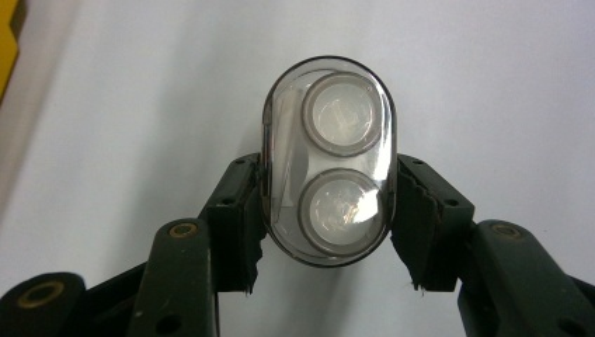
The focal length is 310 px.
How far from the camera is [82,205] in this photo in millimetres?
148

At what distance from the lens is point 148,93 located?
0.15 m

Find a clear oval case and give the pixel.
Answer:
[330, 160]

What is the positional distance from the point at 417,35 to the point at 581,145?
0.09 metres

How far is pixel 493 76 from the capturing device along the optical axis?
0.472 feet

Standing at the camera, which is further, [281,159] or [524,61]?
[524,61]

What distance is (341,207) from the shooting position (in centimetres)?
9.0

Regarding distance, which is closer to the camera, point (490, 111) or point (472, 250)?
point (472, 250)

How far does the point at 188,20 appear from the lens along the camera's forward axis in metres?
0.15

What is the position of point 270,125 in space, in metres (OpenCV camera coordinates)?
(-0.008, -0.013, 0.093)

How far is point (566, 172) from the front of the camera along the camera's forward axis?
0.14m

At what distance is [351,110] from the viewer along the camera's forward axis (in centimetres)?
9.0

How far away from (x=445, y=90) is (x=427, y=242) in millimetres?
98

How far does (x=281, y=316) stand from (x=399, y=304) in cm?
5.3

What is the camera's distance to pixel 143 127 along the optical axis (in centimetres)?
15.1

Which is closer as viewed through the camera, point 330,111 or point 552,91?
point 330,111

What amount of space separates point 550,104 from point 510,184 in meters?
0.04

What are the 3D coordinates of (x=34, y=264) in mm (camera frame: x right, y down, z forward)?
(-127, 46, 146)
